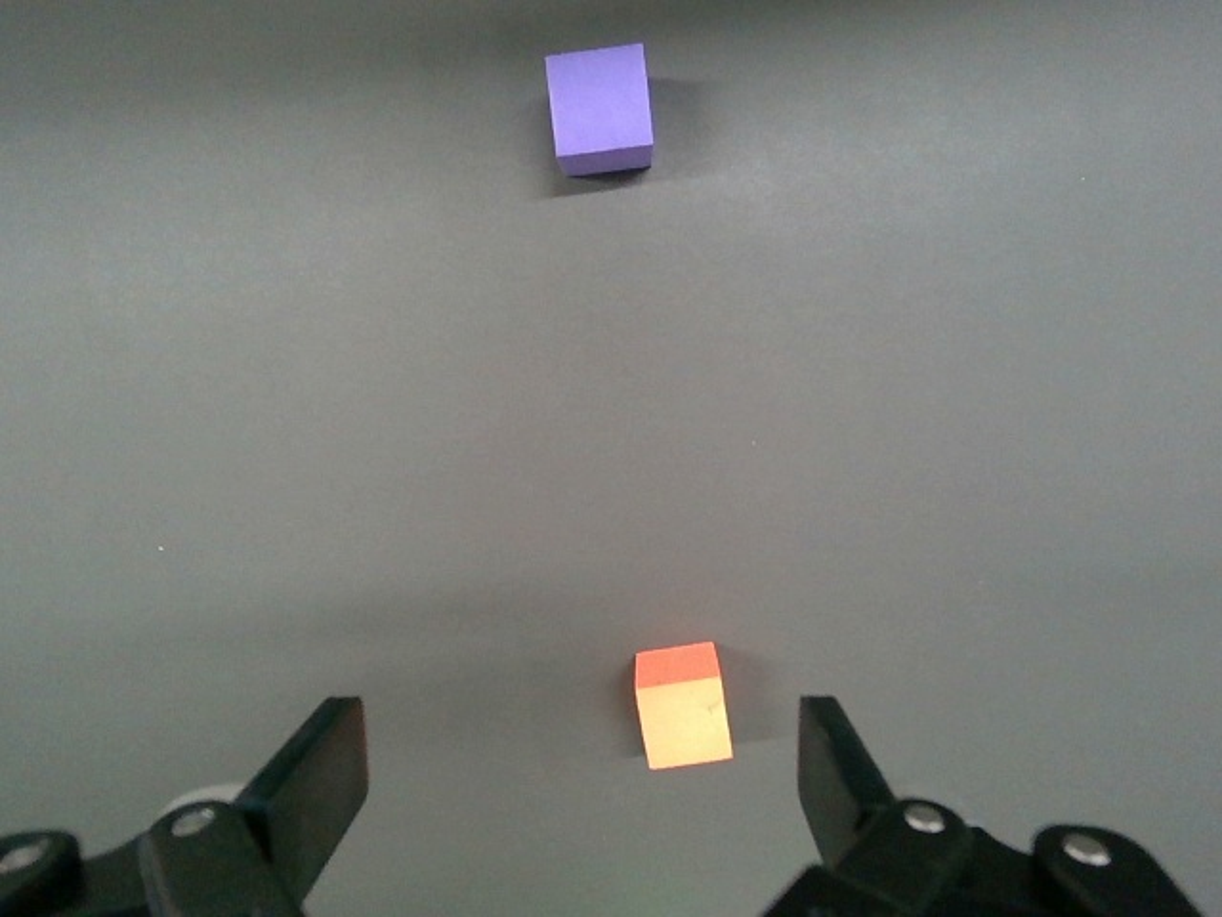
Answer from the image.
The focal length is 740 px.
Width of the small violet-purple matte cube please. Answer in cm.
5.9 centimetres
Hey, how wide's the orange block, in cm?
5.8 centimetres
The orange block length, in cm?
8.1 centimetres
